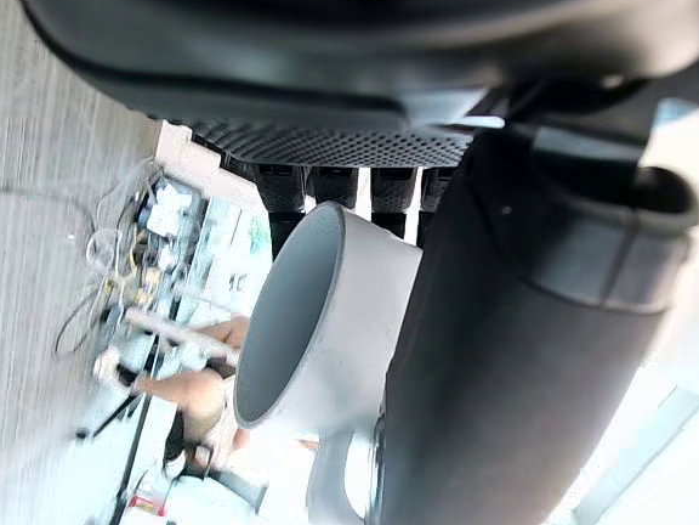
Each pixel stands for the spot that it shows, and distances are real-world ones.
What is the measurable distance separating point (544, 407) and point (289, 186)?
11.1cm

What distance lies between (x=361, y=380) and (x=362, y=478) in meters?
0.023

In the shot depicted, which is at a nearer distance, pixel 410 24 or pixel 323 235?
pixel 410 24

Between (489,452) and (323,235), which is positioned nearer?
(489,452)

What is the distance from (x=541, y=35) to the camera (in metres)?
0.039

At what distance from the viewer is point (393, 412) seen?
0.065 m

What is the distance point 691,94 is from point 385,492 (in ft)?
0.258

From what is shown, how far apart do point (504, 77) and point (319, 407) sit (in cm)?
8.2

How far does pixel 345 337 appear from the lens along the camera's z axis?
9.0 cm

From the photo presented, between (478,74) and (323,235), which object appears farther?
(323,235)

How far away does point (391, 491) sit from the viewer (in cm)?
6.7

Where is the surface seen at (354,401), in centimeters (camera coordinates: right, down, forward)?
(0.2, 3.6, 9.3)

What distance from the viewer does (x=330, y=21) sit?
40 millimetres

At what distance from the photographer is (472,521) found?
5.9 centimetres

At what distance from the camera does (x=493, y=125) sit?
0.051 m

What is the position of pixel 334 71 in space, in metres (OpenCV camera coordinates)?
(-0.002, -0.024, 0.045)

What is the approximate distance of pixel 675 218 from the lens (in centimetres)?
4.2
